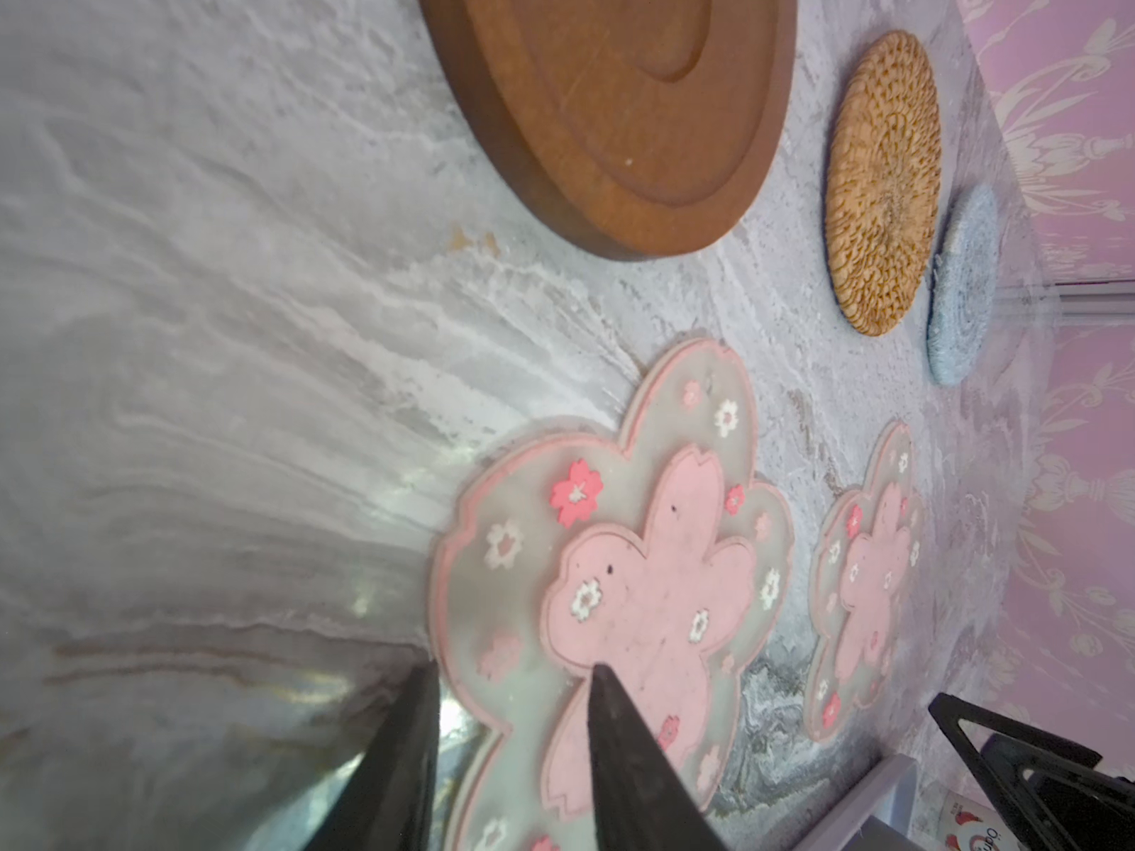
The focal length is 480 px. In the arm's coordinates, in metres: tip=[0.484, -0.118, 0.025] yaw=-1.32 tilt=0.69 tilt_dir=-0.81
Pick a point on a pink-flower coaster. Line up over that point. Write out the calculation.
Pink-flower coaster: pixel (871, 539)
Going straight down, the gripper lands at: (476, 660)
Offset right in the image ~ 0.230 m
Offset up in the image ~ -0.029 m (as if seen from straight overhead; perspective puts the point's pixel above the landing spot)
Image right, in the arm's axes = (cos(yaw), sin(yaw)) = (cos(-1.32), sin(-1.32)) = (0.248, -0.969)
Image up, in the arm's axes = (-sin(yaw), cos(yaw)) = (0.969, 0.248)
Move = offset right * image right + offset up * image up = 0.230 * (0.248, -0.969) + (-0.029) * (0.969, 0.248) = (0.029, -0.230) m
Goal = tip + move = (0.484, -0.118) + (0.029, -0.230) = (0.513, -0.348) m
Length of the move = sqrt(0.029**2 + (-0.230)**2) = 0.232 m
Lined up before moving (within 0.02 m)? 0.232 >= 0.02, so no
